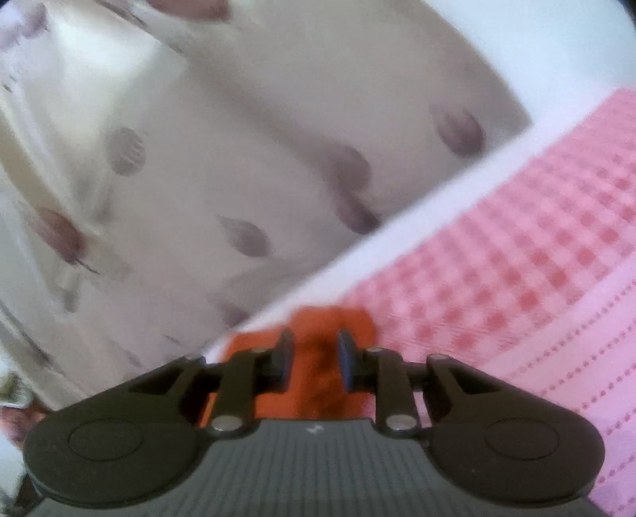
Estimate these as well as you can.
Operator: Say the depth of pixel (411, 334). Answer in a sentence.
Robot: The camera depth at pixel (411, 334) is 21.3 cm.
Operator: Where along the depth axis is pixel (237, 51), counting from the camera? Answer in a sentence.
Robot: The estimated depth of pixel (237, 51) from the camera is 24.3 cm.
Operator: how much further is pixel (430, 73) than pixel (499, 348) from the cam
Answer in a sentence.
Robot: Seen from the camera, pixel (430, 73) lies further off than pixel (499, 348) by about 12.9 cm.
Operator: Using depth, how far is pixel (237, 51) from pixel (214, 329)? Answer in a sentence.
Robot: Taking depth into account, pixel (237, 51) and pixel (214, 329) are 46.0 cm apart.
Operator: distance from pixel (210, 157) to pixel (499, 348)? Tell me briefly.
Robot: Straight-line distance, pixel (210, 157) to pixel (499, 348): 38.5 cm.
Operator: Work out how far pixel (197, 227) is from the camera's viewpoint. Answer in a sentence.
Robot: From where the picture was taken, pixel (197, 227) is about 42.5 cm away.
